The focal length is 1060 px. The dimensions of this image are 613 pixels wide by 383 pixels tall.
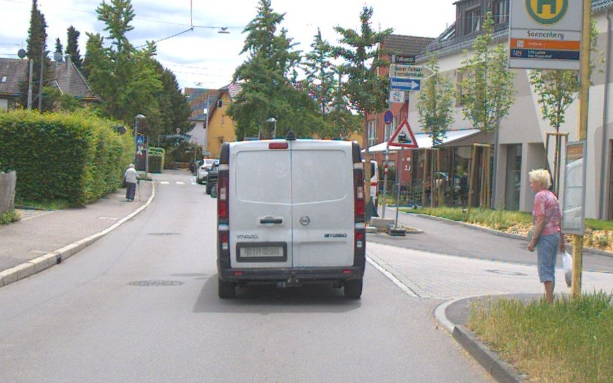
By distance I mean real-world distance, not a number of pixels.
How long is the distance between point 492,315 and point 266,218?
3521 mm

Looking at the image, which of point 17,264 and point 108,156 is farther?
point 108,156

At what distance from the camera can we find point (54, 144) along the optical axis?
106 ft

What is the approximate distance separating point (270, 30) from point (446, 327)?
2668 inches

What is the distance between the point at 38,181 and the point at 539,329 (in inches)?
1018

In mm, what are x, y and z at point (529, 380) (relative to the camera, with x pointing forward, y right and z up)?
(7442, 1567, -1266)

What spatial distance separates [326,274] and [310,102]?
6387 cm

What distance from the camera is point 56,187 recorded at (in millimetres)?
32565

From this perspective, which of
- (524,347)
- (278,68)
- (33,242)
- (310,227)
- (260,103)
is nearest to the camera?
(524,347)

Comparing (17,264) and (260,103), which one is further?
(260,103)

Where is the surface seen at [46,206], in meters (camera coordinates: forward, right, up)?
(31.84, -7.83, -0.42)

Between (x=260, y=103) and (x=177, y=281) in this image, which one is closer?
(x=177, y=281)

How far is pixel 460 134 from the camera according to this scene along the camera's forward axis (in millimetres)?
47804

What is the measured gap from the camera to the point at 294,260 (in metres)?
12.5

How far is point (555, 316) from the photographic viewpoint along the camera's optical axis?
8897mm

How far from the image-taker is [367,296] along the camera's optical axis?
13.2 m

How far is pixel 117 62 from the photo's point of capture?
75169 millimetres

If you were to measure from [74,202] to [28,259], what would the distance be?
15.8 m

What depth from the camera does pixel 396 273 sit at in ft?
56.4

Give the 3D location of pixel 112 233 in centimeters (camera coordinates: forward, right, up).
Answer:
(2604, -476, -98)

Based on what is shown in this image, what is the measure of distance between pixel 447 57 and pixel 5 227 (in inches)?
1240

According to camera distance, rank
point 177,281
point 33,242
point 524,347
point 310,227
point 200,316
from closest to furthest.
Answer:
point 524,347 < point 200,316 < point 310,227 < point 177,281 < point 33,242

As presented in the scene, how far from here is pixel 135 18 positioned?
249 ft
